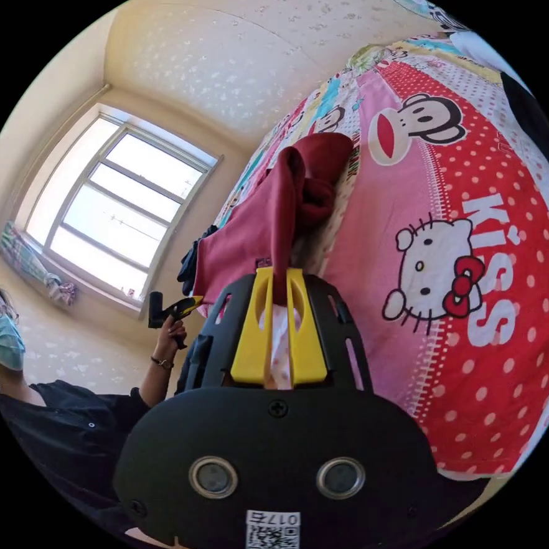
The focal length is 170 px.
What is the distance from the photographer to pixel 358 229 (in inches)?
6.48

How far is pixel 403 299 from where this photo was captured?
0.10 meters

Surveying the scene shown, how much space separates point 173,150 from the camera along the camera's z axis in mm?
1586

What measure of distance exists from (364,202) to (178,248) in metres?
1.72

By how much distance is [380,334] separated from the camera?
0.11 meters

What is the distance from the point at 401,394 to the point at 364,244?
0.13m

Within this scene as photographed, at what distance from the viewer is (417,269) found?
0.329 feet

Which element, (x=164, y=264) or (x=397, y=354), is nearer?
(x=397, y=354)

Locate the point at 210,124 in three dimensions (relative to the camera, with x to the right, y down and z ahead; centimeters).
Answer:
(-73.3, -169.1, 147.2)

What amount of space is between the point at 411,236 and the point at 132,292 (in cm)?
202.8

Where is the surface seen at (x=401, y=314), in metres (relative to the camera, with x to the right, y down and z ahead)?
(0.087, 0.027, 0.099)

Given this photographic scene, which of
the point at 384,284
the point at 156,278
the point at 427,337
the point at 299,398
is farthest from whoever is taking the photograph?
the point at 156,278

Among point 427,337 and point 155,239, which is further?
point 155,239

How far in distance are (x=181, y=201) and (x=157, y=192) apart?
1.038 feet

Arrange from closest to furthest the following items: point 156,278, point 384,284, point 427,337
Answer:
point 427,337 < point 384,284 < point 156,278

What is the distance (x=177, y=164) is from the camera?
164.4cm

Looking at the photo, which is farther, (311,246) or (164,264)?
(164,264)

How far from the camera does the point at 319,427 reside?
0.126 feet

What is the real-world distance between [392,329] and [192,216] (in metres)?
1.84

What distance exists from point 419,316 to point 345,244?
0.341 ft

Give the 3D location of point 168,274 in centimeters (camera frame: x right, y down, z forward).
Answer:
(-101.3, -0.2, 150.4)

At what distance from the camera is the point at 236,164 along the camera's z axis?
5.688ft

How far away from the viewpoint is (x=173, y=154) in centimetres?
160.1
